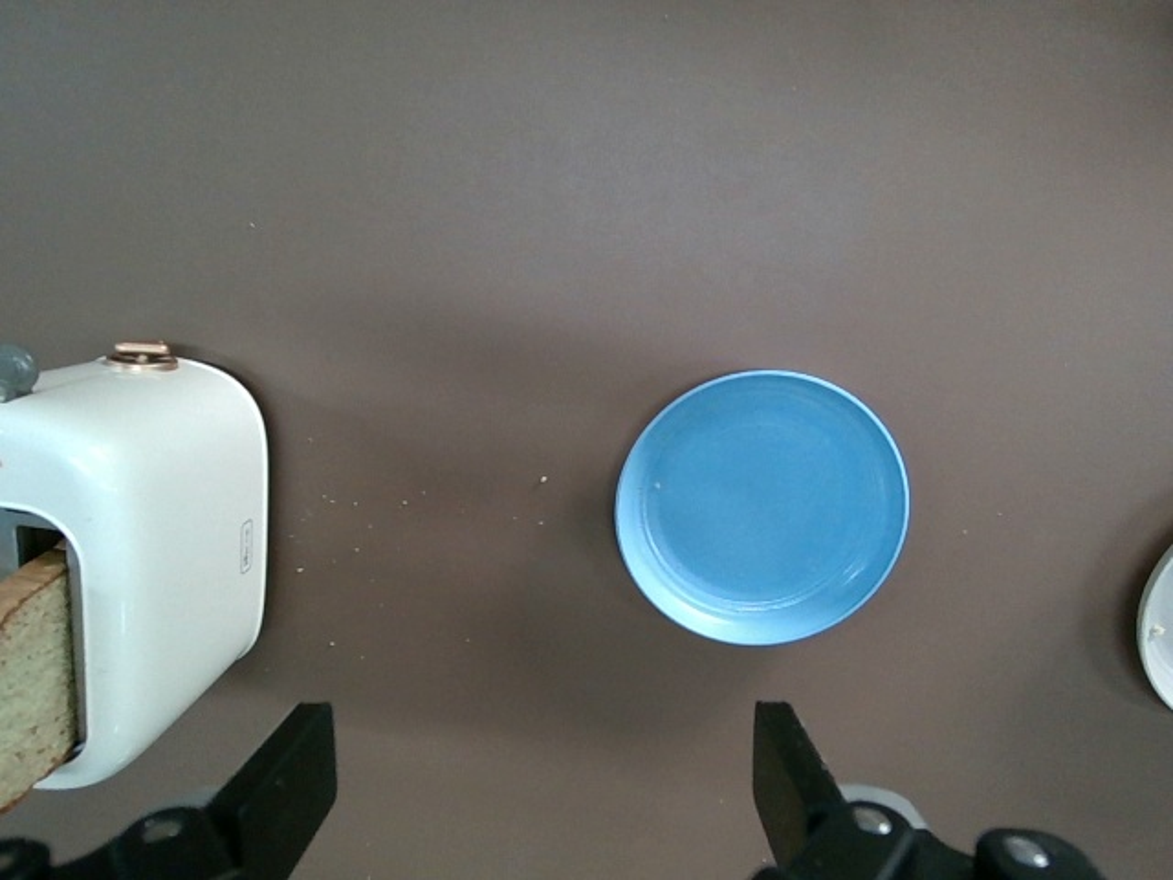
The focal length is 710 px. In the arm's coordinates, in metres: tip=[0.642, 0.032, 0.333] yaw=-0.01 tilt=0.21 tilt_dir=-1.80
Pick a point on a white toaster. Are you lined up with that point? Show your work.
White toaster: at (132, 450)
Where the gripper would land: (599, 397)
Error right in the image ~ -0.237 m
Error up in the image ~ 0.006 m (measured in the arm's xy plane; from this camera angle, the point appears below the landing spot)
Image right, in the arm's axes = (cos(yaw), sin(yaw)) = (cos(-0.01), sin(-0.01)) = (1.000, -0.010)
Image up, in the arm's axes = (-sin(yaw), cos(yaw)) = (0.010, 1.000)
Move = error right * image right + error up * image up = -0.237 * (1.000, -0.010) + 0.006 * (0.010, 1.000) = (-0.237, 0.008) m
New position = tip + move = (0.642, 0.032) + (-0.237, 0.008) = (0.405, 0.040) m
Distance to move = sqrt((-0.237)**2 + 0.008**2) = 0.237 m
Lined up (within 0.02 m)? 0.237 >= 0.02, so no
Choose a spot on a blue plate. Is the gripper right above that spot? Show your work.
Blue plate: at (763, 499)
Where the gripper would land: (599, 397)
Error right in the image ~ 0.115 m
Error up in the image ~ -0.074 m
Image right, in the arm's axes = (cos(yaw), sin(yaw)) = (cos(-0.01), sin(-0.01)) = (1.000, -0.010)
Image up, in the arm's axes = (-sin(yaw), cos(yaw)) = (0.010, 1.000)
Move = error right * image right + error up * image up = 0.115 * (1.000, -0.010) + (-0.074) * (0.010, 1.000) = (0.114, -0.075) m
New position = tip + move = (0.642, 0.032) + (0.114, -0.075) = (0.756, -0.043) m
Distance to move = sqrt(0.114**2 + (-0.075)**2) = 0.136 m
Lined up (within 0.02 m)? 0.136 >= 0.02, so no
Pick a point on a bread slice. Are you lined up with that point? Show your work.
Bread slice: at (39, 701)
Where the gripper would land: (599, 397)
Error right in the image ~ -0.280 m
Error up in the image ~ -0.114 m
Image right, in the arm's axes = (cos(yaw), sin(yaw)) = (cos(-0.01), sin(-0.01)) = (1.000, -0.010)
Image up, in the arm's axes = (-sin(yaw), cos(yaw)) = (0.010, 1.000)
Move = error right * image right + error up * image up = -0.280 * (1.000, -0.010) + (-0.114) * (0.010, 1.000) = (-0.281, -0.111) m
New position = tip + move = (0.642, 0.032) + (-0.281, -0.111) = (0.361, -0.079) m
Distance to move = sqrt((-0.281)**2 + (-0.111)**2) = 0.302 m
Lined up (within 0.02 m)? 0.302 >= 0.02, so no
